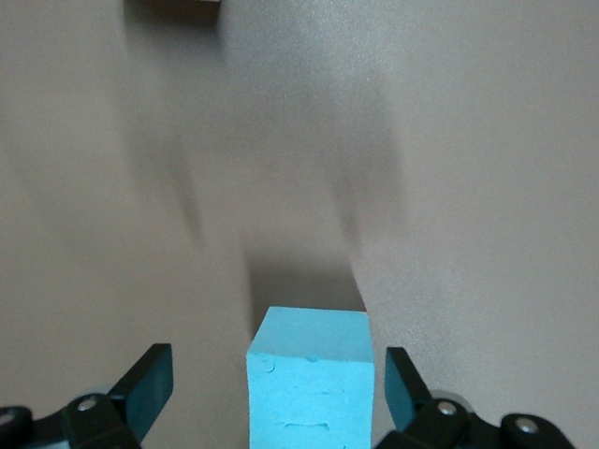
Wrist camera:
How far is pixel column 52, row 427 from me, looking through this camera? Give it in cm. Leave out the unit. 10.1
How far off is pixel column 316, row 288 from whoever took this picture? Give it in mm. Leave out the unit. 225
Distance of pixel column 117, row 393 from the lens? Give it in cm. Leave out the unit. 11.5
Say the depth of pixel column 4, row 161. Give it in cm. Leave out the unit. 23.4
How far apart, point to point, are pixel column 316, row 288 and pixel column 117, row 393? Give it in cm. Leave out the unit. 13.1
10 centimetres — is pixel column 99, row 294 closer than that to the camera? no
